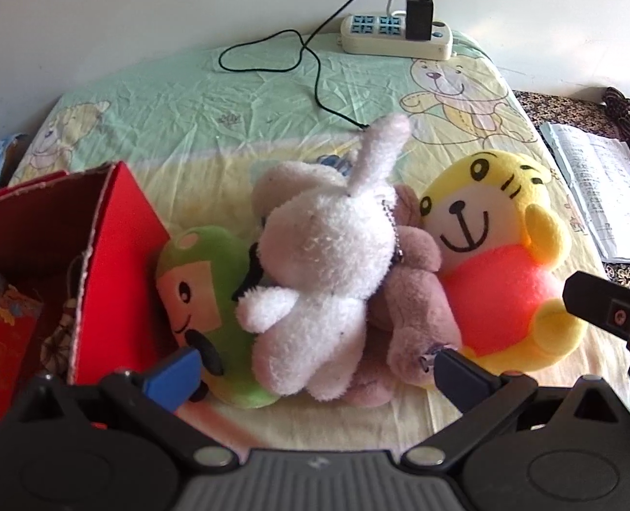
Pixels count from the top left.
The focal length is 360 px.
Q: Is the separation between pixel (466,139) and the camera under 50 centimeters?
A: Yes.
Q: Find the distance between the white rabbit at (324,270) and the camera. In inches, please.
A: Roughly 7.3 inches.
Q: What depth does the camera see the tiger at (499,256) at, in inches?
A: Roughly 8.5 inches.
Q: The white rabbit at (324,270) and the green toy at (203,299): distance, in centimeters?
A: Roughly 8.2 centimeters.
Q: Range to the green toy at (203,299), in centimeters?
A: Roughly 21.7 centimeters.
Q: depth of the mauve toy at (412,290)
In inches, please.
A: Roughly 8.1 inches.
